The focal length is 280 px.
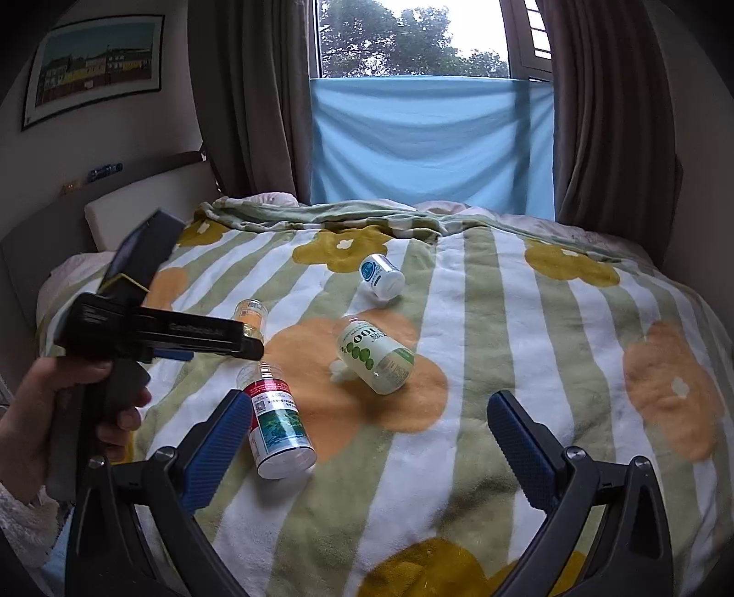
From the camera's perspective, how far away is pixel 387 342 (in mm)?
323

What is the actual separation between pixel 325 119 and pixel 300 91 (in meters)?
0.20

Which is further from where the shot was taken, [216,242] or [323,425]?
[216,242]

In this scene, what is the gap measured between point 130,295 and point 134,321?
0.056ft

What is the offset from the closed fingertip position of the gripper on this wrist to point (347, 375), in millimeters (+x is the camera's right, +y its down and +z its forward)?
(-27, 46, 244)

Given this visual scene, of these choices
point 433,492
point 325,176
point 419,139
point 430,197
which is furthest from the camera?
point 325,176

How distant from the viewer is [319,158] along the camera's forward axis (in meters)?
1.16

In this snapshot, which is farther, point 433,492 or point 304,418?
point 304,418

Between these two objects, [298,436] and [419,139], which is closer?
[298,436]

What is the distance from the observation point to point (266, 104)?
854mm

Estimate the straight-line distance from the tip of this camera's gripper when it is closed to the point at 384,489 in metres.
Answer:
0.16

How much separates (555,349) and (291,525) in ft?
1.36

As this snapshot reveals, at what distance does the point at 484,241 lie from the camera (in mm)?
608

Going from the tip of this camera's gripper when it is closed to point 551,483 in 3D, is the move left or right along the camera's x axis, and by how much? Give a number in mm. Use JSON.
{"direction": "right", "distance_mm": 54}

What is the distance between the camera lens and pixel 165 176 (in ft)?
2.83

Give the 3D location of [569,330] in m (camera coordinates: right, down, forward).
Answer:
(0.334, 0.027, 0.378)

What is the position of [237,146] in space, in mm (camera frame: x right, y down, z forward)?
(-594, -773, 1041)

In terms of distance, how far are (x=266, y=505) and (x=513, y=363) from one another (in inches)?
13.92

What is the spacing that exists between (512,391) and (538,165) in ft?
3.49

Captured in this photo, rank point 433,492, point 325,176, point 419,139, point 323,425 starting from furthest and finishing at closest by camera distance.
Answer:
1. point 325,176
2. point 419,139
3. point 323,425
4. point 433,492

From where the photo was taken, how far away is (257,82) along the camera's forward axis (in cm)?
79.6

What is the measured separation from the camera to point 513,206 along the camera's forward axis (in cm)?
103.4

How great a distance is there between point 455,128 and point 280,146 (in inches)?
28.28

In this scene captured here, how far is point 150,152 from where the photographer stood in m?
0.81

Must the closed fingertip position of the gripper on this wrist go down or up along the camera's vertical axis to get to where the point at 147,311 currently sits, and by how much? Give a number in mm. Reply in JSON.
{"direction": "up", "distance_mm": 38}

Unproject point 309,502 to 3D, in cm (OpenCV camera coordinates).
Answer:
(-5.4, 17.9, 22.2)

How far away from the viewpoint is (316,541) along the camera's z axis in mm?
187
